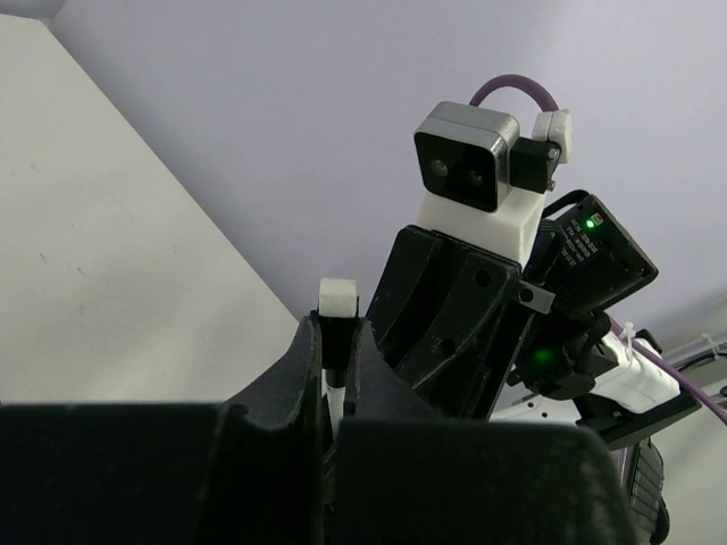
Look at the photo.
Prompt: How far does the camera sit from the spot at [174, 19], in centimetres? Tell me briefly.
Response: 63.7 cm, roughly.

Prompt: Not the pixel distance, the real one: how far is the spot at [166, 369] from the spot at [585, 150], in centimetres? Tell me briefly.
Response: ~64.0 cm

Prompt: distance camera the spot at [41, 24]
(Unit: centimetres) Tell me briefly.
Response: Depth: 61.8 cm.

